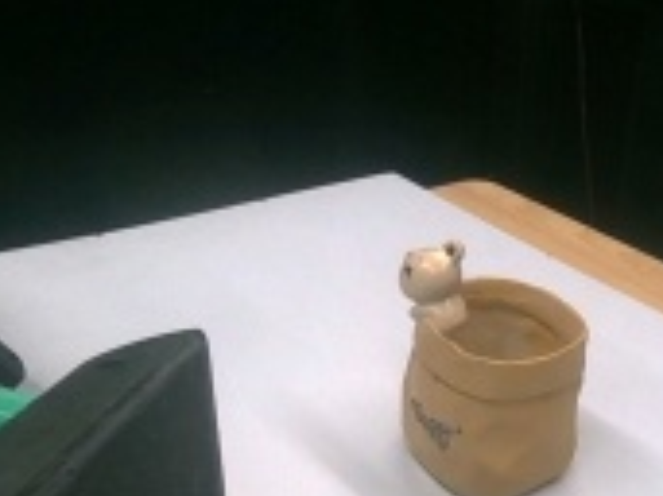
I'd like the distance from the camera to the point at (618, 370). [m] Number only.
0.457
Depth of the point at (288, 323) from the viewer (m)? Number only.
0.515
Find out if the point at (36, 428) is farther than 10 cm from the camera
No.
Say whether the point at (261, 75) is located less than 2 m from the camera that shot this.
Yes.
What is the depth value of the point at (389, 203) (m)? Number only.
0.693
